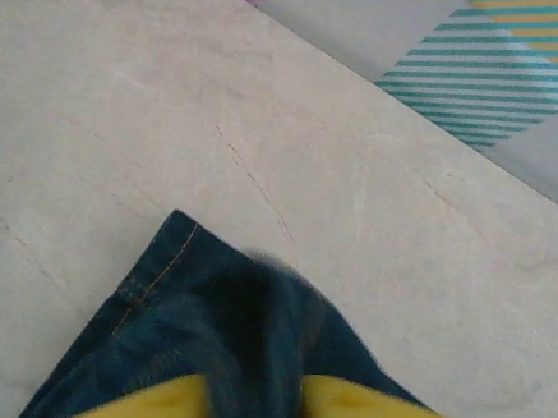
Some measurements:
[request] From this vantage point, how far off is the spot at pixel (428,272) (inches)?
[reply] It's roughly 11.8in from the lens.
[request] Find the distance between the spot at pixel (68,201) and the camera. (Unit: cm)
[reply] Somewhere near 23.6cm.
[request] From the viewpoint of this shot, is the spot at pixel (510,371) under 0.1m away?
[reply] Nope.
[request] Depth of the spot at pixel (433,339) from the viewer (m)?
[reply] It's roughly 0.289m from the lens.
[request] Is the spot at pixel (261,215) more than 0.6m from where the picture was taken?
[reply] Nope.
